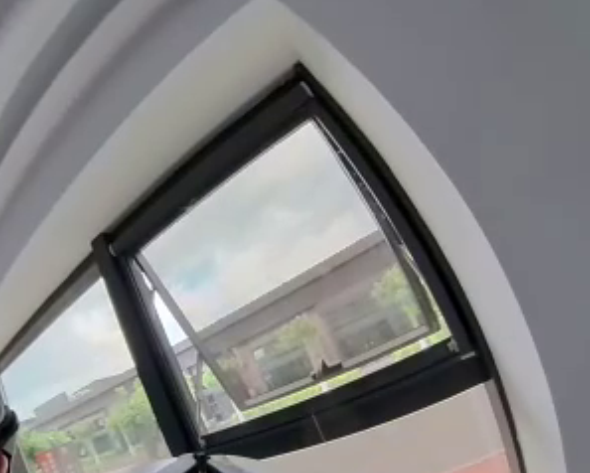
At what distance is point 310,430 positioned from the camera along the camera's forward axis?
26.77 inches

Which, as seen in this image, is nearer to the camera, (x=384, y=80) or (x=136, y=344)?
(x=384, y=80)

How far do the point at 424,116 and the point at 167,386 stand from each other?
0.917 meters

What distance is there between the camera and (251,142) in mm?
883

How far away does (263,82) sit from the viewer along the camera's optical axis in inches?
32.90

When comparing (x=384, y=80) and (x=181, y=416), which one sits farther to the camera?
(x=181, y=416)

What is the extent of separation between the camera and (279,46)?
2.485ft

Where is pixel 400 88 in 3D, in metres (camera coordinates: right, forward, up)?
(0.176, 0.495, 0.239)

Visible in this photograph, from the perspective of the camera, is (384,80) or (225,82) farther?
(225,82)

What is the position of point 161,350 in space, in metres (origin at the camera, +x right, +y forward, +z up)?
(-0.412, 0.832, -0.358)

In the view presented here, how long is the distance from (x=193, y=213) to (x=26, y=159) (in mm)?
557

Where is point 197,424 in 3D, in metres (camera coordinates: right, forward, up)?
(-0.277, 0.772, -0.580)

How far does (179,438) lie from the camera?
2.368 ft

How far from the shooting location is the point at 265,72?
2.648 ft

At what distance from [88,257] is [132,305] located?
32.1 centimetres

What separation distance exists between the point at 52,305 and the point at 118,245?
0.502 metres

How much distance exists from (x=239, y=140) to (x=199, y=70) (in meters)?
0.245

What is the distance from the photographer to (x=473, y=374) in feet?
2.058

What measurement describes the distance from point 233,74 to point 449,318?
0.770m

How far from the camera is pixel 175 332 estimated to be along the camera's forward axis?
889 millimetres

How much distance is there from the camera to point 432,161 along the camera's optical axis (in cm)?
47.3
